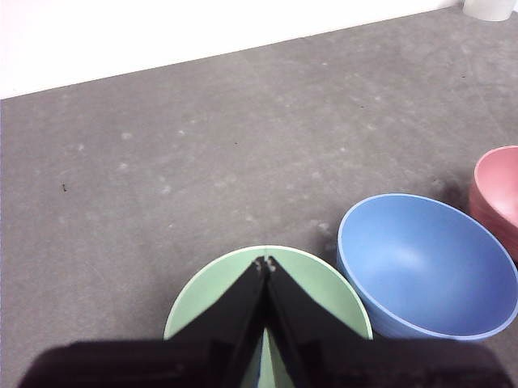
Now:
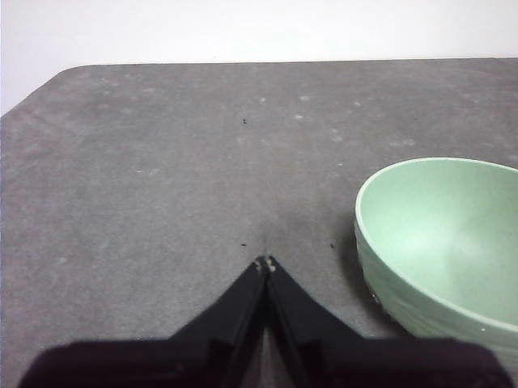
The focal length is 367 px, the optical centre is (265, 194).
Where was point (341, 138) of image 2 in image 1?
[168, 188]
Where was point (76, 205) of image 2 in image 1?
out of view
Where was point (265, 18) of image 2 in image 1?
[59, 38]
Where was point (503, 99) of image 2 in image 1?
[309, 98]
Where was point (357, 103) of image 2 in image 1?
[181, 132]
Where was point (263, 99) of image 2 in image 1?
[81, 147]
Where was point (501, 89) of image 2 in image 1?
[308, 83]
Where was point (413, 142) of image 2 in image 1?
[235, 177]
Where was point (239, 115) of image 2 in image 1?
[56, 180]
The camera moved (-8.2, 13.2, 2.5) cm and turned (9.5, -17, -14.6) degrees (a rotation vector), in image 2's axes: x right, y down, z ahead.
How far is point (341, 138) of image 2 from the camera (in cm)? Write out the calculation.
Match in image 1: (168, 188)
Lens distortion: small
Without the rotation = (168, 188) rotated by (-9.5, 17, 14.6) degrees = (275, 238)
Disparity in y = 238 - 138 = 100 px
Pixels from centre = 238 - 194 = 44 px
Depth = (focal length * move down - pixels from centre * move ahead) / disparity = (367 * 13.2 - 44 * 2.5) / 100 = (4844.4 - 110) / 100 = 4734.4 / 100 = 47.3 cm
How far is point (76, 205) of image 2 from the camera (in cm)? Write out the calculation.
Match in image 1: out of view, so can't triangulate
Depth: about 35.4 cm
